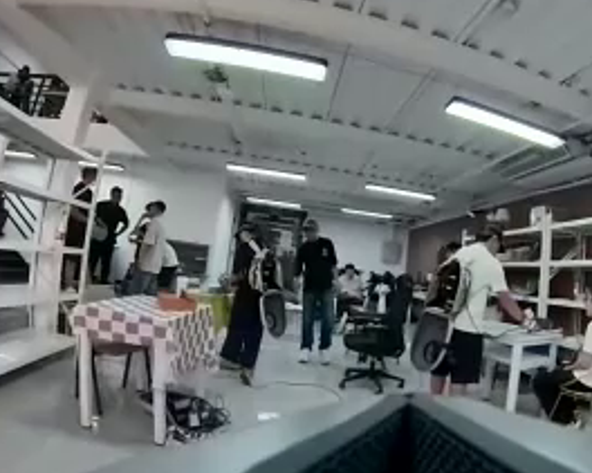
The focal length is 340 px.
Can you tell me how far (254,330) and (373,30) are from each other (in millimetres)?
2736

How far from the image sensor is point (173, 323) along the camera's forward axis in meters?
1.914

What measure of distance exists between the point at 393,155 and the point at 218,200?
2.790 m

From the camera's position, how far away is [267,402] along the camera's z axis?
2605mm

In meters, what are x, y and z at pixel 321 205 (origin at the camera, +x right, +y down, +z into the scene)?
(0.370, -0.468, 5.060)

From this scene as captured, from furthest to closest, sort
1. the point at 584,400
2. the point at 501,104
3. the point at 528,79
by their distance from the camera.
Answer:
the point at 501,104 → the point at 528,79 → the point at 584,400

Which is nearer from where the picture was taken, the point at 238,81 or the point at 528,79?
the point at 528,79

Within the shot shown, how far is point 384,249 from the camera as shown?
5098 mm

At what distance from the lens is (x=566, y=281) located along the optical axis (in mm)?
3035

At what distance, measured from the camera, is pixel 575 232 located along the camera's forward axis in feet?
9.284

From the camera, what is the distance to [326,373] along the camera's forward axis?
11.170 ft

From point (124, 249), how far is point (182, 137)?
2.321m

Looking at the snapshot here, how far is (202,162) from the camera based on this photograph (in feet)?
17.189

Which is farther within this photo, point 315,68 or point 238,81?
point 238,81

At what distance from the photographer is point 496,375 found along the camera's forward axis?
3.037m

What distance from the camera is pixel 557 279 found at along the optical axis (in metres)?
3.176

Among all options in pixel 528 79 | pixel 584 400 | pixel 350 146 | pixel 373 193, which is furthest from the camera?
pixel 373 193

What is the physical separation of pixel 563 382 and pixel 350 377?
1.924m

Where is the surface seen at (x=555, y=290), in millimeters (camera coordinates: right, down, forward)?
(3011, 677, 3187)

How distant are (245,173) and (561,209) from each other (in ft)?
14.245

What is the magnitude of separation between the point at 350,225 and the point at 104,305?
3.715 meters

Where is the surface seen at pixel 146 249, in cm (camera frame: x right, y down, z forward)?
(-191.1, 17.0, 441.7)

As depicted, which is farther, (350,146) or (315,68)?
(350,146)
